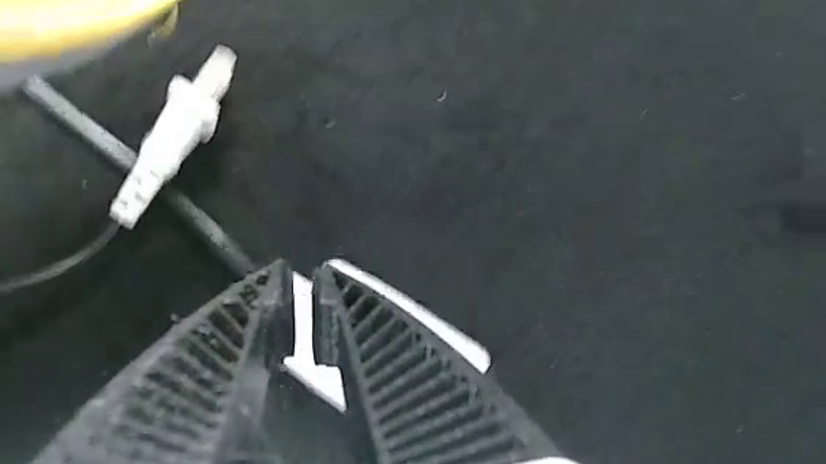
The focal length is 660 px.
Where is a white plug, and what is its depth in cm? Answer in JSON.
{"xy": [189, 118], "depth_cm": 18.0}
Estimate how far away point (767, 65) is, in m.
0.228
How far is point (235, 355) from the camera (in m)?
0.098
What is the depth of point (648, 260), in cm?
19.9
